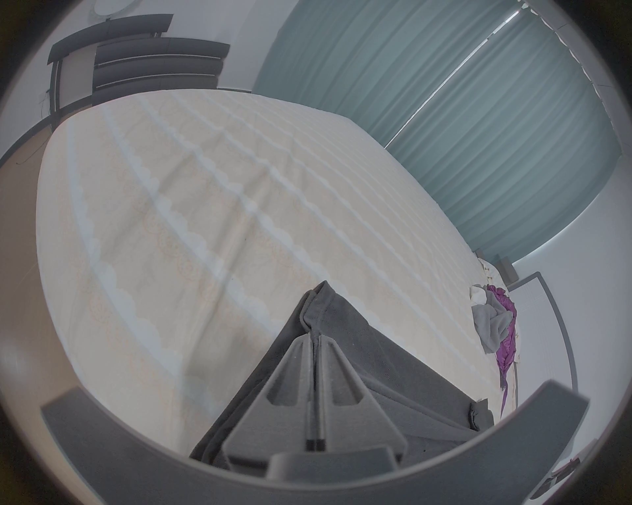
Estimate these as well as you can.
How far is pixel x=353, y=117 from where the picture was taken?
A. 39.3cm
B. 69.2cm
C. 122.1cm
C
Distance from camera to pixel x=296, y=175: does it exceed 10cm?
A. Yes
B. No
A
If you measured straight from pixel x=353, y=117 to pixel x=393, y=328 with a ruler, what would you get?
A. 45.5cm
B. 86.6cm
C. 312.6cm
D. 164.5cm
D
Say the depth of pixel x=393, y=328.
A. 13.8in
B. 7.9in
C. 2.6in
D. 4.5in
B
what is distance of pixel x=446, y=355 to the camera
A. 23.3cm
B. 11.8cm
A
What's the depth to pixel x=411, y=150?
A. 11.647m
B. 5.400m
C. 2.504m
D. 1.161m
D
